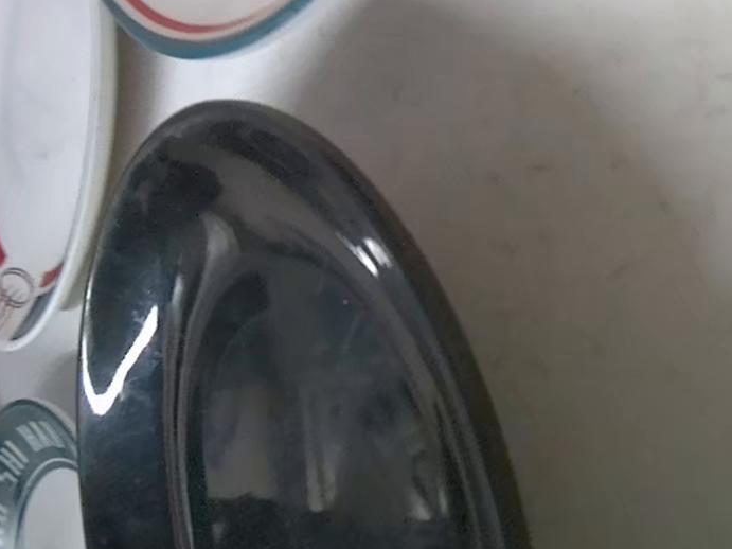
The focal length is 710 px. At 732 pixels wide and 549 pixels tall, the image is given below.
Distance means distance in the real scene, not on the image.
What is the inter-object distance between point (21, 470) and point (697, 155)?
295 millimetres

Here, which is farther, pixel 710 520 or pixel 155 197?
pixel 155 197

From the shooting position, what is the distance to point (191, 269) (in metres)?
0.169

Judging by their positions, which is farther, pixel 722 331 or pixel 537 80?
pixel 537 80

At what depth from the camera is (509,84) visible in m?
0.126

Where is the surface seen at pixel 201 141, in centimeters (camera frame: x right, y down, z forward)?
(-2.9, -2.4, 14.6)

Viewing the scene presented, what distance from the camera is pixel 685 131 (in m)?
0.099

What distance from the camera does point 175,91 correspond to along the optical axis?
237 mm

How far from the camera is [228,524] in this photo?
0.182m

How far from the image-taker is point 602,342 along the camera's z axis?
0.115 meters

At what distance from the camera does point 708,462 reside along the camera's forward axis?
0.102m

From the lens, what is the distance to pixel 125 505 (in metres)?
0.193

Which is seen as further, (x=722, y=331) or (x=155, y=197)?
(x=155, y=197)

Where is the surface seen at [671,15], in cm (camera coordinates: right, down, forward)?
(4.6, -3.7, 9.9)

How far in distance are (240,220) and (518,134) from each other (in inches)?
2.30

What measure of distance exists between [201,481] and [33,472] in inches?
6.10

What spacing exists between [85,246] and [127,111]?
0.044 meters
